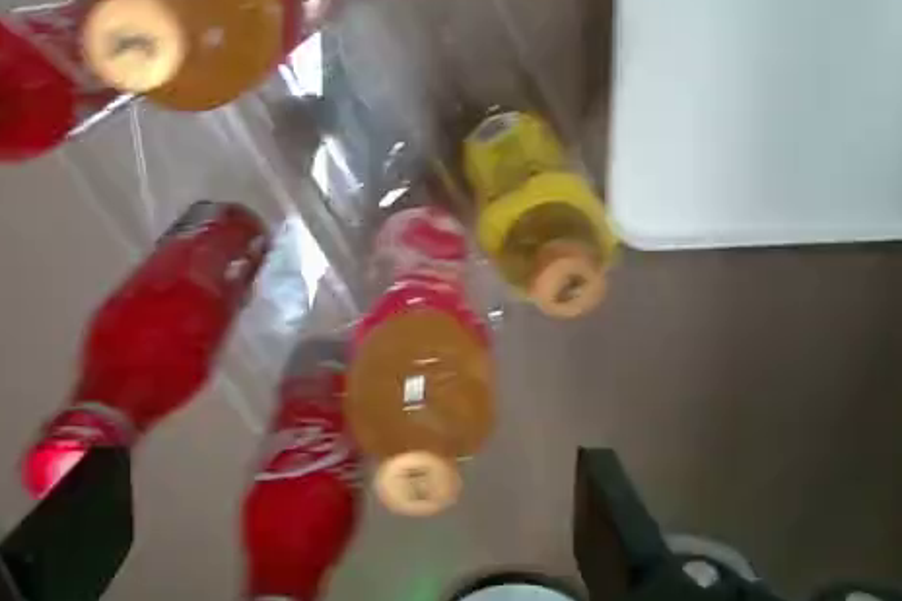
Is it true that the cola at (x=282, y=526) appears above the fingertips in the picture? No.
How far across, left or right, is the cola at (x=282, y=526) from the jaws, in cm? 4.0 centimetres left to line up with the cola at (x=282, y=526).
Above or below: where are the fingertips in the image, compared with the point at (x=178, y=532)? The fingertips appear above the point at (x=178, y=532) in the image.
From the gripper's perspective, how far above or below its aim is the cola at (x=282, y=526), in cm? You need 9.1 centimetres down.
